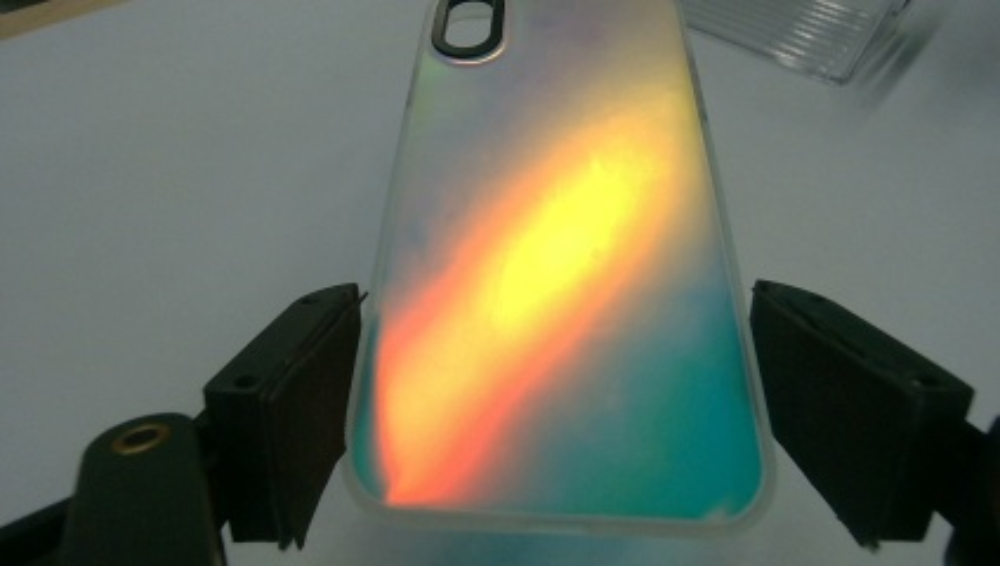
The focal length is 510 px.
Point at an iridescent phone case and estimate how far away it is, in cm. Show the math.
Position in the image: (557, 411)
Edge pixels: (378, 266), (732, 266)
Size in the image = 732 - 378 = 354 px
True size ≈ 6.2 cm
Distance from the camera = focal length * true size / size in the image = 510 * 6.2 / 354 = 8.9 cm
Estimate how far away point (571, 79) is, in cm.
11.9
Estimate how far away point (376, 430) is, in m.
0.080
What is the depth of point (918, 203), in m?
0.205
